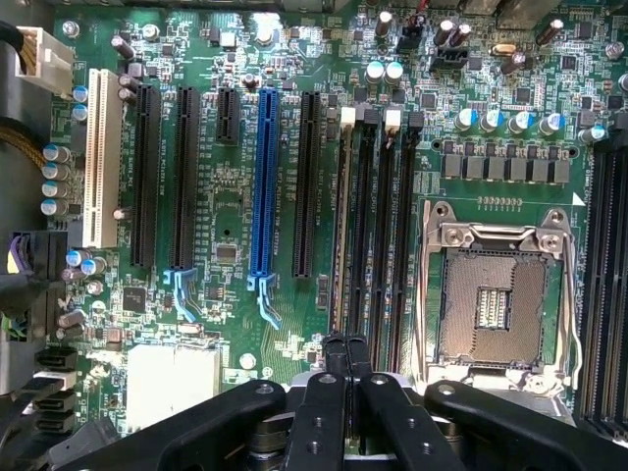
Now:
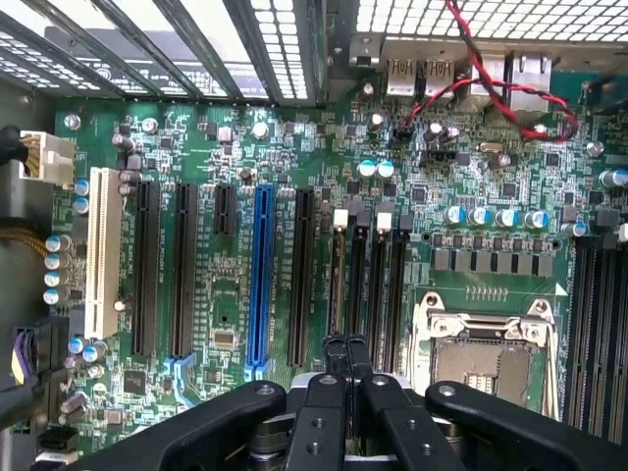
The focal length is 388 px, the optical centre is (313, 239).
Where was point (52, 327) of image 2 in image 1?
[50, 237]
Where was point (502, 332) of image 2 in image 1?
[517, 243]
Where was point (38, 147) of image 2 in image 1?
[35, 43]
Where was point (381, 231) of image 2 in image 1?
[390, 129]
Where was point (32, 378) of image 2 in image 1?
[28, 271]
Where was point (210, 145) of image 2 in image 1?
[213, 52]
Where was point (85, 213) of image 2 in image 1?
[84, 120]
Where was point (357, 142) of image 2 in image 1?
[365, 47]
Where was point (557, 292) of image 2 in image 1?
[574, 202]
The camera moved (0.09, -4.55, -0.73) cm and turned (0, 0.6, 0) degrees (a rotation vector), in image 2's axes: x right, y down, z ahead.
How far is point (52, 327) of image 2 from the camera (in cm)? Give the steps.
In image 1: (50, 237)
Lens distortion: small
Without the rotation = (50, 237) rotated by (0, -0.6, 0) degrees = (44, 237)
Parallax in y = 237 − 327 = -90 px
Pixels from centre = 237 − 239 = -2 px
Depth = (focal length × move down − pixels from centre × move ahead) ÷ parallax = (388 × (-4.55) − (-2) × (-0.73)) ÷ (-90) = (-1765.4 − 1.46) ÷ (-90) = -1766.86 ÷ (-90) = 19.6 cm
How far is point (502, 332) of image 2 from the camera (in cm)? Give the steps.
In image 1: (517, 243)
Lens distortion: small
Without the rotation = (517, 243) rotated by (0, -0.6, 0) degrees = (512, 243)
Parallax in y = 243 − 332 = -89 px
Pixels from centre = 243 − 239 = 4 px
Depth = (focal length × move down − pixels from centre × move ahead) ÷ parallax = (388 × (-4.55) − 4 × (-0.73)) ÷ (-89) = (-1765.4 − (-2.92)) ÷ (-89) = -1762.48 ÷ (-89) = 19.8 cm
